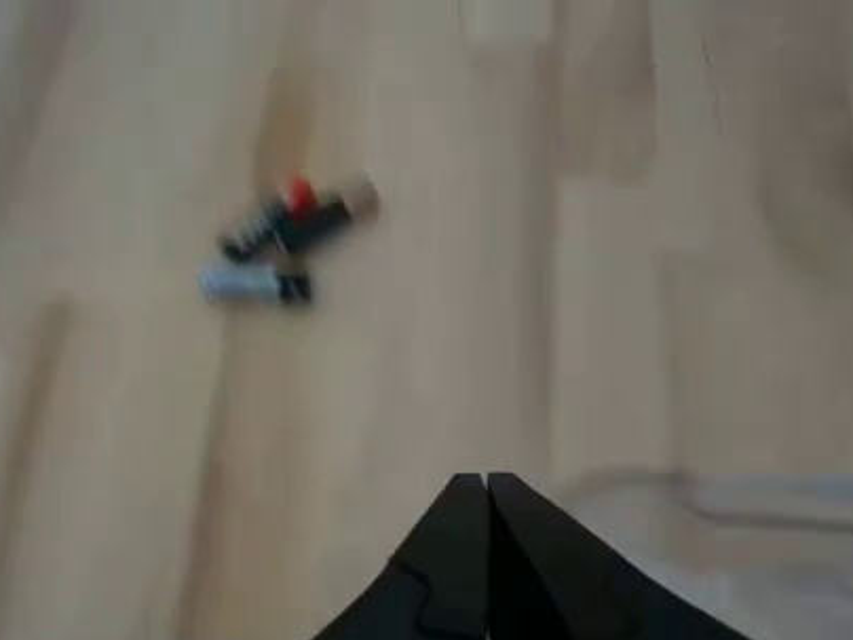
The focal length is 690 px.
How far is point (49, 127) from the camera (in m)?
0.340
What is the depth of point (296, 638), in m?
0.259
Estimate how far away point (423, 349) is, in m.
0.298
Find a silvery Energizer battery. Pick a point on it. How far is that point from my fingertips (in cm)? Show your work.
Where the fingertips would meet: at (479, 506), depth ≈ 11.0 cm
Silvery Energizer battery: at (235, 284), depth ≈ 29.7 cm
Forward = object depth − fingertip depth = 29.7 − 11.0 = 18.7 cm
Right of the fingertips ≈ -8.9 cm
Down from the fingertips ≈ -6.3 cm
Total distance = √(forward² + right² + down²) = √(18.7² + (-8.9)² + (-6.3)²) = 21.6 cm
